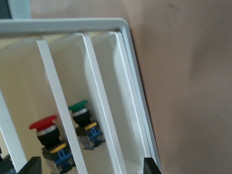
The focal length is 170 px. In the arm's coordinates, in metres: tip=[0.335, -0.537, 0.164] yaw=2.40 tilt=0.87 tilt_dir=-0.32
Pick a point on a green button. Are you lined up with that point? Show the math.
Green button: pixel (82, 120)
Where the gripper would land if lowered vertically: (176, 110)
Offset right in the picture ≈ -0.105 m
Offset up in the picture ≈ -0.017 m
Picture right, in the arm's axes = (cos(yaw), sin(yaw)) = (cos(2.40), sin(2.40)) = (-0.737, 0.675)
Picture up, in the arm's axes = (-sin(yaw), cos(yaw)) = (-0.675, -0.737)
Move = offset right × picture right + offset up × picture up = -0.105 × (-0.737, 0.675) + (-0.017) × (-0.675, -0.737) = (0.089, -0.058) m
Target = tip + move = (0.335, -0.537) + (0.089, -0.058) = (0.424, -0.595) m
Distance to move = √(0.089² + (-0.058)²) = 0.106 m
Lined up (within 0.02 m)? 0.106 ≥ 0.02, so no
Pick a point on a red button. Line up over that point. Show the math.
Red button: pixel (48, 138)
Where the gripper would land if lowered vertically: (176, 110)
Offset right in the picture ≈ -0.090 m
Offset up in the picture ≈ -0.012 m
Picture right, in the arm's axes = (cos(yaw), sin(yaw)) = (cos(2.40), sin(2.40)) = (-0.737, 0.675)
Picture up, in the arm's axes = (-sin(yaw), cos(yaw)) = (-0.675, -0.737)
Move = offset right × picture right + offset up × picture up = -0.090 × (-0.737, 0.675) + (-0.012) × (-0.675, -0.737) = (0.074, -0.052) m
Target = tip + move = (0.335, -0.537) + (0.074, -0.052) = (0.409, -0.589) m
Distance to move = √(0.074² + (-0.052)²) = 0.090 m
Lined up already (within 0.02 m)? 0.090 ≥ 0.02, so no
